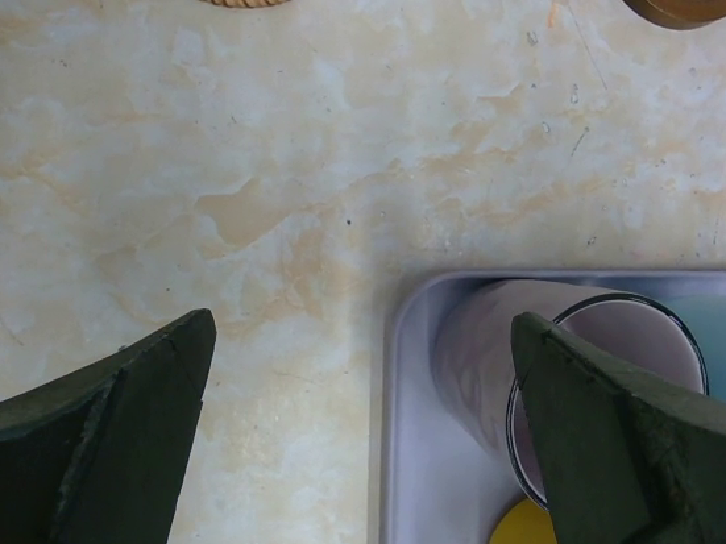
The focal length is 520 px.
Find the distance between pixel <15, 215> and pixel <283, 415>. In meters, please.
about 0.152 meters
How much distance separates the camera from pixel <502, 436>, in meters?
about 0.187 meters
Let me know the depth of pixel <15, 215>. In meters, please.
about 0.221 meters
Can you tell how far pixel <334, 212> is from the camera, in meters?
about 0.253 meters
Less than 0.63 meters from the camera: is that where pixel <380, 283> is?
yep
How far back from the lens is pixel <283, 415>, in meters?
about 0.256 meters
How far is pixel <380, 341> from where the picture was taken, in meters?
about 0.264 meters
Please report the distance between the lens and pixel <310, 129>. In meters, please.
about 0.246 meters
